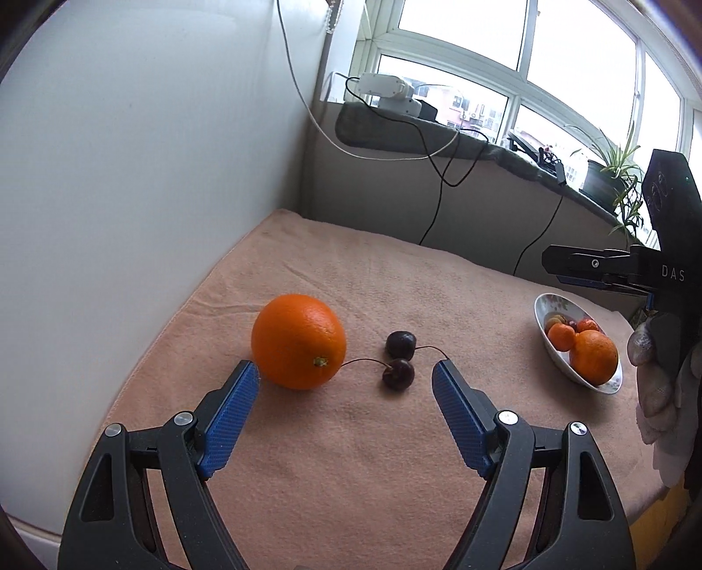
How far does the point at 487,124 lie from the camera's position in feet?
3.193

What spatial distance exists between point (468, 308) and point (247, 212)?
0.949 ft

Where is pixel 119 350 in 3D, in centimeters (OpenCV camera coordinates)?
(-15.1, 3.9, 13.0)

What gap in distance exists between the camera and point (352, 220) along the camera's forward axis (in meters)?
0.531

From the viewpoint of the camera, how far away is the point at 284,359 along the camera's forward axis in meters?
0.151

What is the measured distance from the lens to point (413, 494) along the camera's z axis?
12.9 cm

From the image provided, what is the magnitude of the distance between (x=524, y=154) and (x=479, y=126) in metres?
0.477

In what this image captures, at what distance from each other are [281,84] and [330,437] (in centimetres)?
37.8

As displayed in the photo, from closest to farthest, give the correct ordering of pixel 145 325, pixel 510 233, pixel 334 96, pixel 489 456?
pixel 489 456, pixel 145 325, pixel 334 96, pixel 510 233

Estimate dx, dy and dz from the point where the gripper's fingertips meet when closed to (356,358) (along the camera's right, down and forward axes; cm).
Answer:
(0.9, 1.9, 8.4)

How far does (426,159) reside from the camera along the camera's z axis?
43.6 cm

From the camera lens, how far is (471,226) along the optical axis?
49.0cm

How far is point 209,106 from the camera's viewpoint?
15.4cm

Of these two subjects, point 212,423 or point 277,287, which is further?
point 277,287

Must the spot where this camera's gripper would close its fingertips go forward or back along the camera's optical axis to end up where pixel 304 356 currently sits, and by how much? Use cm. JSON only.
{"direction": "forward", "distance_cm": 2.0}

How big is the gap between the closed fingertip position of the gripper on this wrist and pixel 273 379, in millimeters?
58

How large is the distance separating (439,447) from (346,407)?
0.074 m

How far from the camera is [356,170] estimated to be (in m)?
0.473

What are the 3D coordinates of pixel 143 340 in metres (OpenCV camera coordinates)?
(-0.150, 0.036, 0.157)

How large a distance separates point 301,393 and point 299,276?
0.140m

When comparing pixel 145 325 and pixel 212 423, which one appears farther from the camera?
pixel 145 325

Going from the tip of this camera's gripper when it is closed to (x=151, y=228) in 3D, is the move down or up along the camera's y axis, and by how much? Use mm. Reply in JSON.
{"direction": "up", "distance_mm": 78}

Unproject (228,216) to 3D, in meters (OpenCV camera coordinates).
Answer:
(-0.124, -0.081, 0.261)

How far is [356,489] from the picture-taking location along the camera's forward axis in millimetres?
130

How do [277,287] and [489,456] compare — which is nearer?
[489,456]

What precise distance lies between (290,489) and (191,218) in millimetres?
212

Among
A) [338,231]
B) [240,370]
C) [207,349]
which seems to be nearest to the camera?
[240,370]
